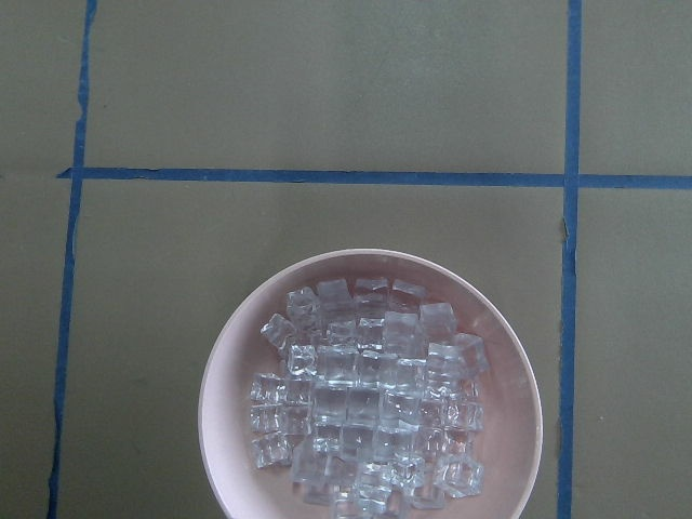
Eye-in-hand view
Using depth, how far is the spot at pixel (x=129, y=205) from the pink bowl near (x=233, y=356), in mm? About 181 millimeters, straight-line.
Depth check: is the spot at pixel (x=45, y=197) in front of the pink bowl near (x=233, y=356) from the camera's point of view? No.
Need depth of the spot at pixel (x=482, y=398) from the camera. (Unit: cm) Maybe 34.7 centimeters.
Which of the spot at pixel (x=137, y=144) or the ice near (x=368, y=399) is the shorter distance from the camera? That would be the ice near (x=368, y=399).
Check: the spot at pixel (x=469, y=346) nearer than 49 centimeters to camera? Yes.
